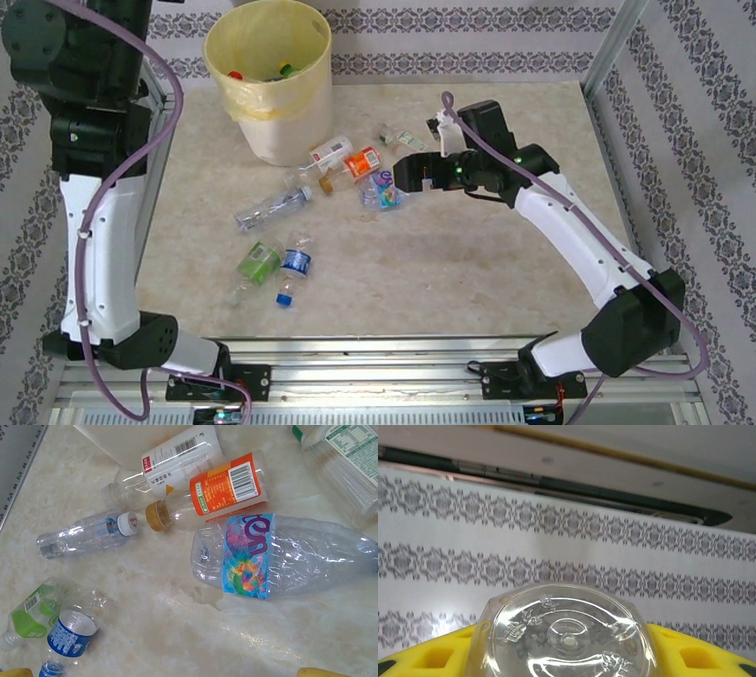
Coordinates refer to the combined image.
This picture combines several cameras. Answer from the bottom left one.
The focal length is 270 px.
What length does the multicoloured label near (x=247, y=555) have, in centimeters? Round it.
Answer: It's 8 centimeters long.
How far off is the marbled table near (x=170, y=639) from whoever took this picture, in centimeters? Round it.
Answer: 35 centimeters.
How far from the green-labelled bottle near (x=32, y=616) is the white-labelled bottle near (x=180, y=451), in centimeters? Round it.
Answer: approx 31 centimeters
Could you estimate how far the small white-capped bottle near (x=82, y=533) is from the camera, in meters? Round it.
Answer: The camera is 0.41 meters from the small white-capped bottle near (x=82, y=533).
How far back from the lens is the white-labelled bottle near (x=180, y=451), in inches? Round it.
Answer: It's about 13 inches away.
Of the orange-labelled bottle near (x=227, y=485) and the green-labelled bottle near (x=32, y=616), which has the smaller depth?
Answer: The orange-labelled bottle is the nearer one.
